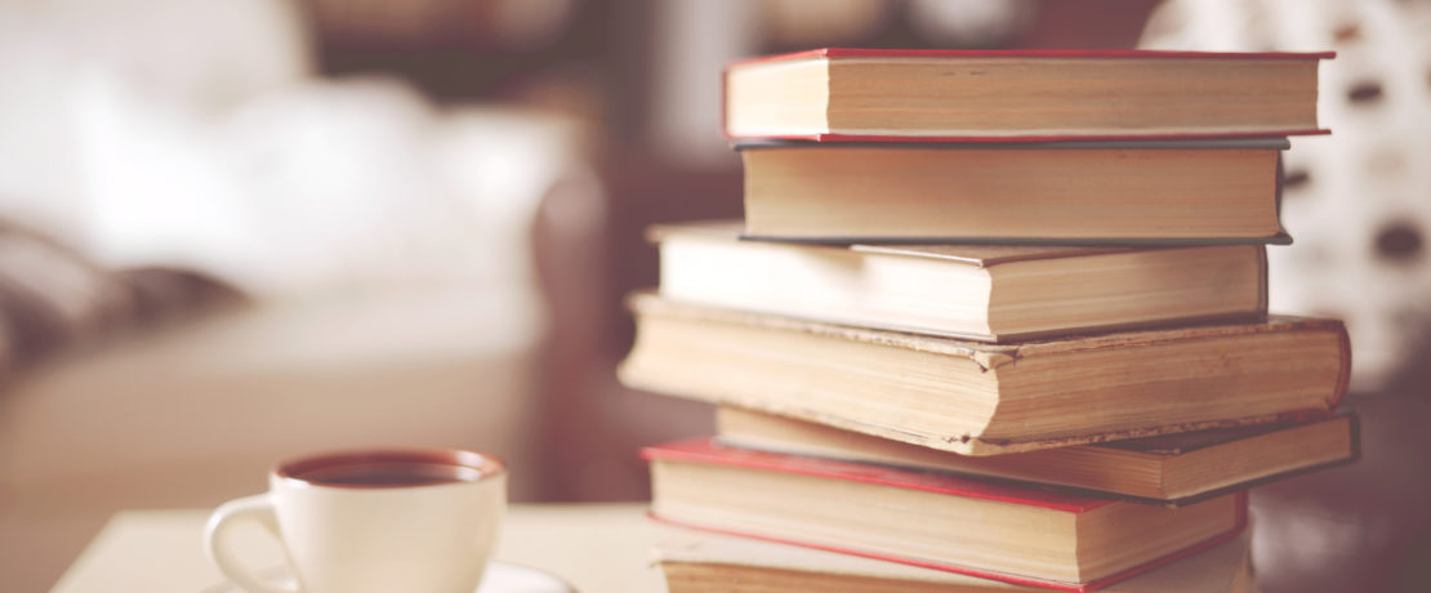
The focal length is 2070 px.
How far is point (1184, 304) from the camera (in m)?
0.665
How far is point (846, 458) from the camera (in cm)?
69.5
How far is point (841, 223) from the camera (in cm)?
67.5
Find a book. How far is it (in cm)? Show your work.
Position in the image: (990, 374)
Opposite edges: (619, 369), (1345, 386)
Apparent span = sqrt((1345 - 619)^2 + (386 - 369)^2) = 726 px
True span: about 23.1 cm
Distance from the camera = focal length * true span / apparent span = 2070 * 23.1 / 726 = 65.9 cm
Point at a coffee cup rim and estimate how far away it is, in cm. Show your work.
Position in the image: (389, 455)
Opposite edges: (275, 467), (502, 462)
Apparent span = sqrt((502 - 275)^2 + (467 - 462)^2) = 227 px
True span: about 7.6 cm
Distance from the camera = focal length * true span / apparent span = 2070 * 7.6 / 227 = 69.3 cm
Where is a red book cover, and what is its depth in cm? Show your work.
Position in the image: (1026, 56)
Opposite edges: (721, 90), (1336, 56)
Apparent span = sqrt((1336 - 721)^2 + (90 - 56)^2) = 616 px
True span: about 18.9 cm
Distance from the camera = focal length * true span / apparent span = 2070 * 18.9 / 616 = 63.5 cm
